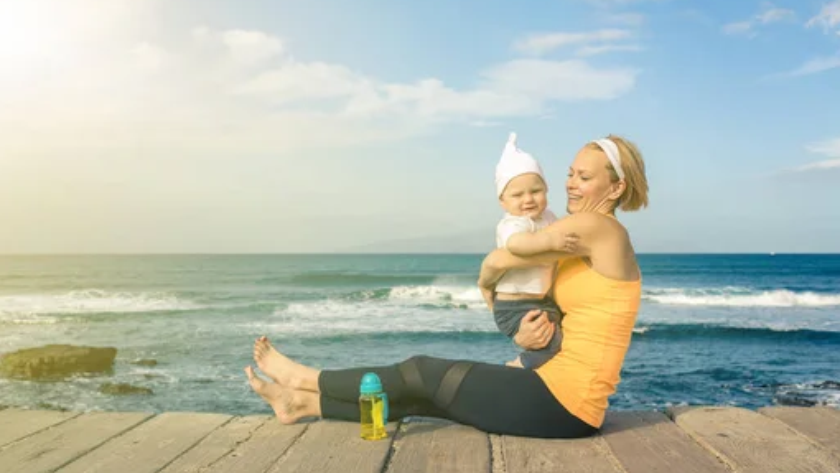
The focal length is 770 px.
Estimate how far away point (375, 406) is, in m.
3.371
